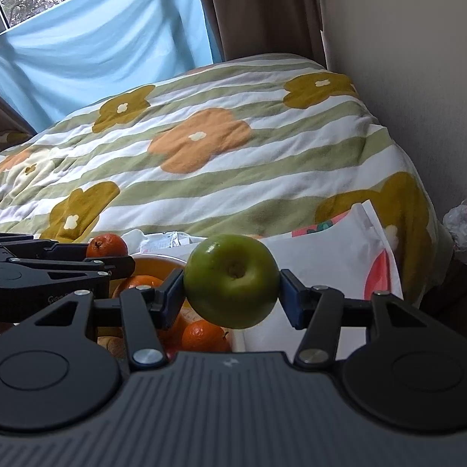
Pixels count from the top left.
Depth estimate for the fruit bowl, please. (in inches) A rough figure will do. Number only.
10
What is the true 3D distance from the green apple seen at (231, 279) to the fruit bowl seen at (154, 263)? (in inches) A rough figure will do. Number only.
6
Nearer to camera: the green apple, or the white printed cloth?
green apple
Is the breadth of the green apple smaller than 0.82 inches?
no
